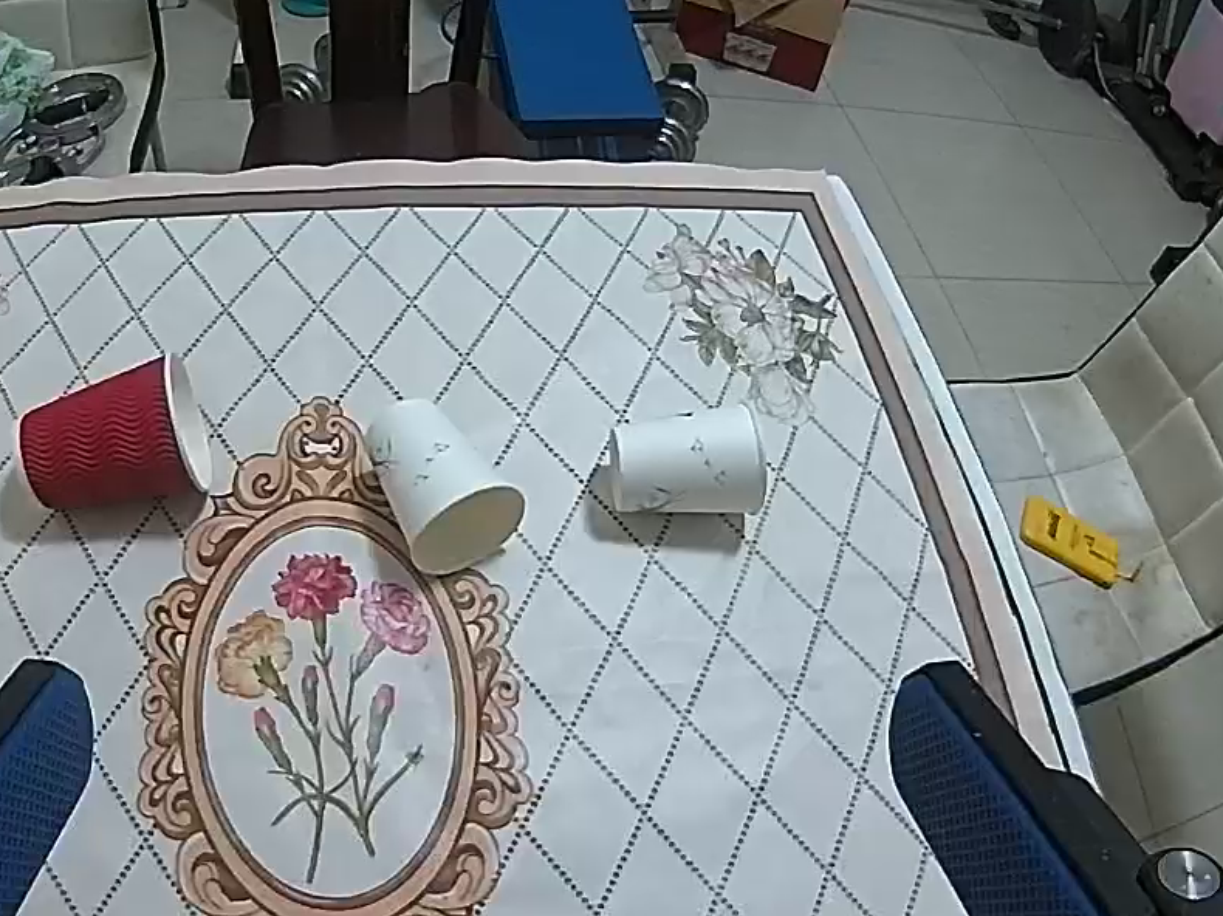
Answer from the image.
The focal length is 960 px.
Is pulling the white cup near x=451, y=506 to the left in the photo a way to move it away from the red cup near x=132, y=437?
No.

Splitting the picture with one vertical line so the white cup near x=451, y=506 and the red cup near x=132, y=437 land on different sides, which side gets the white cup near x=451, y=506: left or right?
Right.

